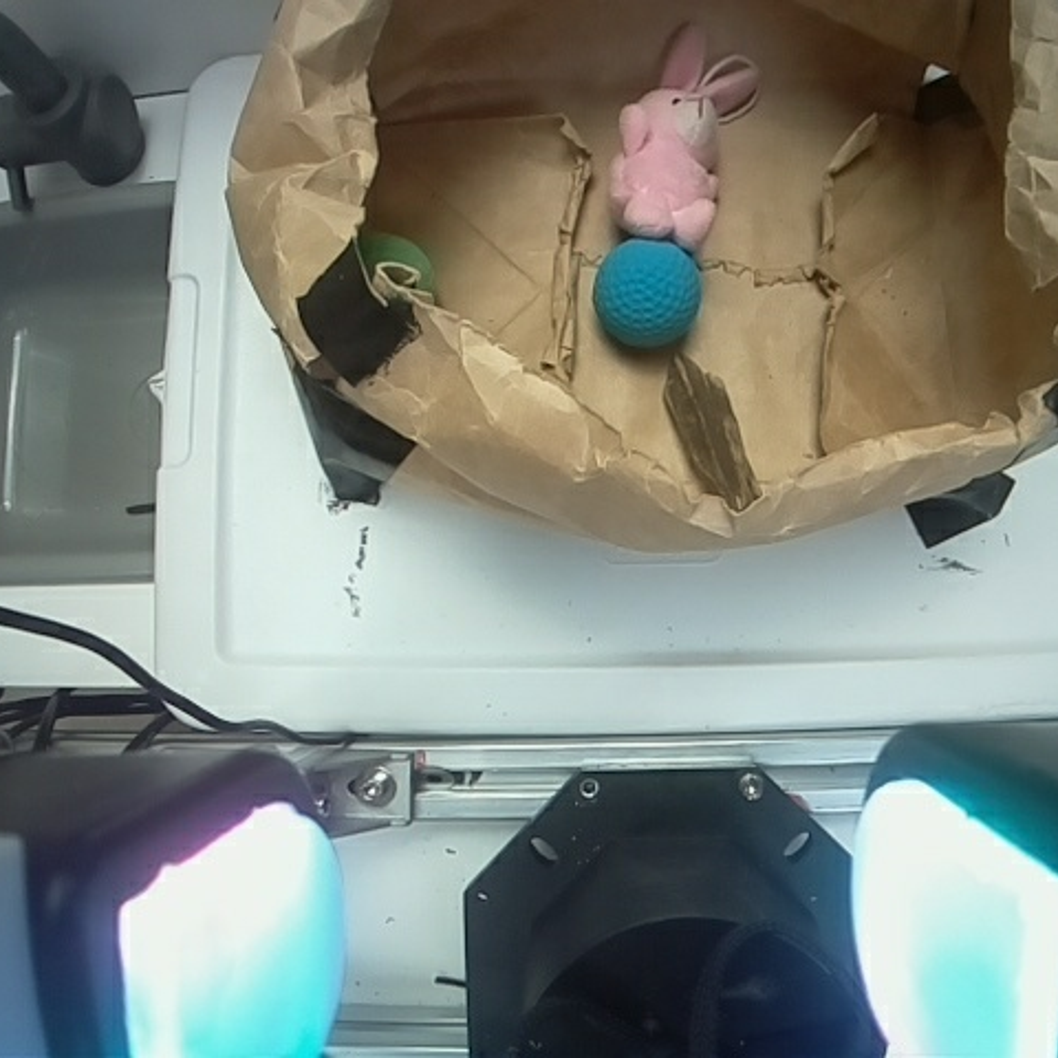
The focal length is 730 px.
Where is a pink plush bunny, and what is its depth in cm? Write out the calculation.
Pixel: (662, 170)
Edge pixels: (620, 114), (716, 147)
Size in pixels = √((716 - 620)² + (147 - 114)²) = 102 px
True size ≈ 3.9 cm
Depth = focal length · true size / size in pixels = 730 · 3.9 / 102 = 27.9 cm
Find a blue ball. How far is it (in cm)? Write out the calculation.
Pixel: (646, 292)
Edge pixels: (646, 241), (646, 347)
Size in pixels = 347 - 241 = 106 px
True size ≈ 3.8 cm
Depth = focal length · true size / size in pixels = 730 · 3.8 / 106 = 26.2 cm
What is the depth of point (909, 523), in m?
0.291
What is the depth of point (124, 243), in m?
0.333
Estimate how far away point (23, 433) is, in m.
0.353
